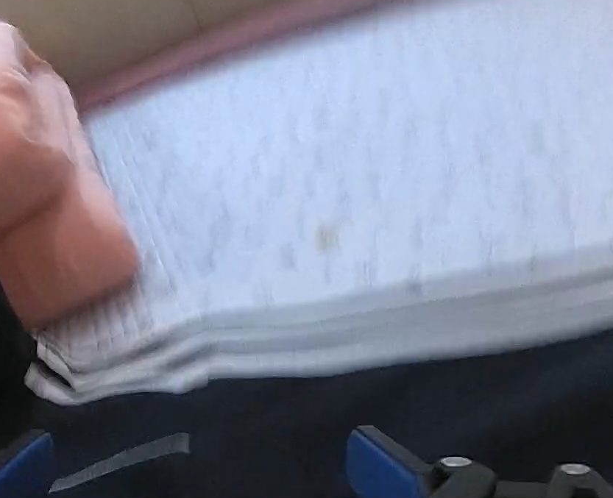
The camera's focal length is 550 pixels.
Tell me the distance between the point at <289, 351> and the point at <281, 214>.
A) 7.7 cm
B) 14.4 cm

B

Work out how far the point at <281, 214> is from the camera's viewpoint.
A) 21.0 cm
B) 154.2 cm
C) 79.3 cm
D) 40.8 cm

D

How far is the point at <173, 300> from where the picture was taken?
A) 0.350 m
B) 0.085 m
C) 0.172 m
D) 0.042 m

A

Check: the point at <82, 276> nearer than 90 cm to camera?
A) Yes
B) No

A

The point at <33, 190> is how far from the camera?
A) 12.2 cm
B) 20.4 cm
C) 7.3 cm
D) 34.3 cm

D

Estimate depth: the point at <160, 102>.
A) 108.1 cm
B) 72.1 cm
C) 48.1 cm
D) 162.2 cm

B

